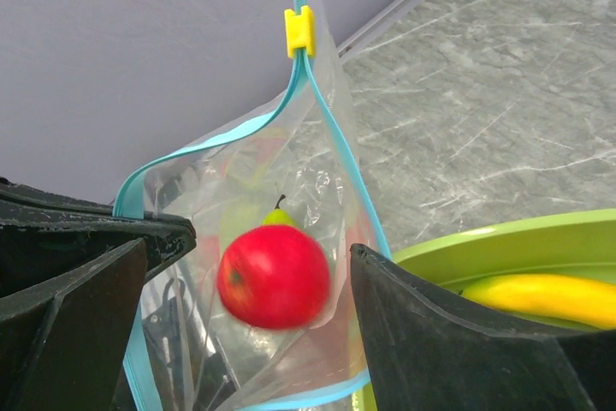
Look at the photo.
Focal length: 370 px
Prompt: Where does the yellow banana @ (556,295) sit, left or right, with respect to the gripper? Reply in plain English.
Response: Looks like right.

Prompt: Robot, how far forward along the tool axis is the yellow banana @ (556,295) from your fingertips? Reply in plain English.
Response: Roughly 3.9 cm ahead of the tips.

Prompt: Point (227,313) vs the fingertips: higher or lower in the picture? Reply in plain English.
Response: Point (227,313) is lower in the picture.

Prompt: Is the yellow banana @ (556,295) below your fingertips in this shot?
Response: Yes.

